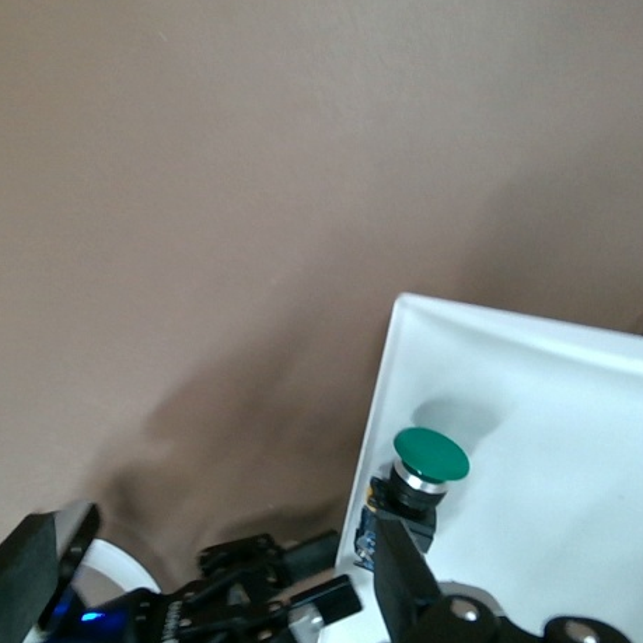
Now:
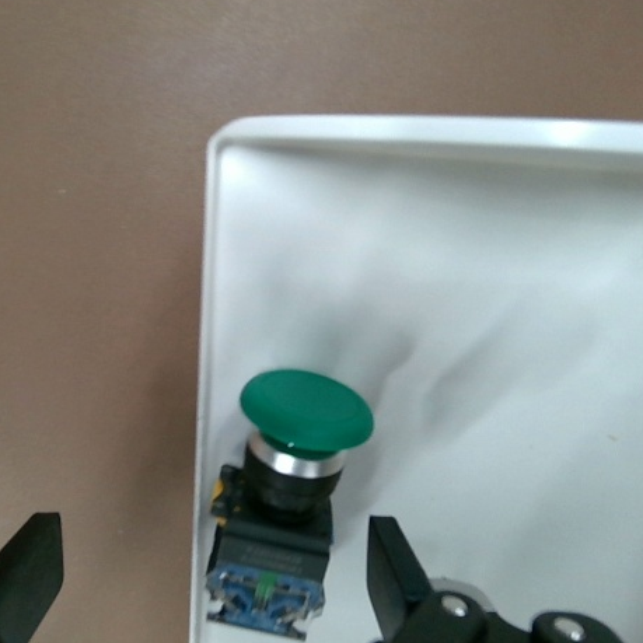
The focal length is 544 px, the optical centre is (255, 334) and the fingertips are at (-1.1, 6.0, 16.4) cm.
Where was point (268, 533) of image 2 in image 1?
[398, 519]
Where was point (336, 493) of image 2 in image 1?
[441, 504]
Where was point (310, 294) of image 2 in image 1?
[444, 389]
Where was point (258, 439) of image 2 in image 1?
[400, 464]
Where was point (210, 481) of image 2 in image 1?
[364, 483]
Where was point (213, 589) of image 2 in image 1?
[360, 546]
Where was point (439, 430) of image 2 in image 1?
[509, 477]
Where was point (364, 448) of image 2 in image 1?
[461, 481]
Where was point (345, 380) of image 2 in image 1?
[455, 439]
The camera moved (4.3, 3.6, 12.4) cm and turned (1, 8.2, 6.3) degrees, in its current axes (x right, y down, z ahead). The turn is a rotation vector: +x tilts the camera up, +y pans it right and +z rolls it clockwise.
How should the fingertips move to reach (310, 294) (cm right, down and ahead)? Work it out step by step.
In image 1: (444, 389)
Lens distortion: small
Without the rotation = (444, 389) rotated by (-1, -8.2, -6.3) degrees = (366, 380)
Parallax in y = 380 - 294 = 86 px
Pixels from centre = 380 - 334 = 46 px
Depth = (focal length * move down - pixels from centre * move ahead) / parallax = (544 * 3.6 - 46 * 12.4) / 86 = (1958.4 - 570.4) / 86 = 1388 / 86 = 16.1 cm
Right of the camera = (x - centre x) * depth / focal length = (310 - 255) * 16.1 / 544 = 1.6 cm
Down from the camera = (y - centre y) * depth / focal length = (294 - 334) * 16.1 / 544 = -1.2 cm
Offset = (right, down, depth) - fingertips = (1.6, -1.2, 16.1) - (-1.1, 6.0, 16.4) = (2.7, -7.2, -0.3) cm
Between the fingers? no
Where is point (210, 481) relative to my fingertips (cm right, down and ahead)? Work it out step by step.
In image 1: (364, 483)
Lens distortion: small
Without the rotation = (364, 483) rotated by (-1, -8.2, -6.3) degrees = (301, 482)
Parallax in x = 301 - 210 = 91 px
Pixels from centre = 301 - 255 = 46 px
Depth = (focal length * move right - pixels from centre * move ahead) / parallax = (544 * 4.3 - 46 * 12.4) / 91 = (2339.2 - 570.4) / 91 = 1768.8 / 91 = 19.4 cm
Right of the camera = (x - centre x) * depth / focal length = (210 - 255) * 19.4 / 544 = -1.6 cm
Down from the camera = (y - centre y) * depth / focal length = (481 - 334) * 19.4 / 544 = 5.2 cm
Offset = (right, down, depth) - fingertips = (-1.6, 5.2, 19.4) - (-1.1, 6.0, 16.4) = (-0.5, -0.8, 3.0) cm
Between the fingers? no
